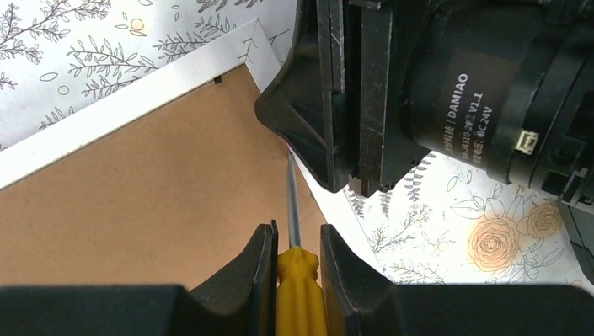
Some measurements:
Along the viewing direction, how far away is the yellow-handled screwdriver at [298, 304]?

0.10 m

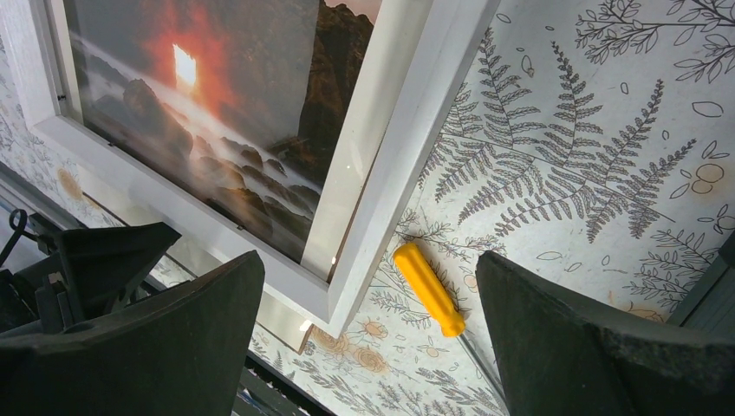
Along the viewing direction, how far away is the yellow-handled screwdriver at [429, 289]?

0.23 m

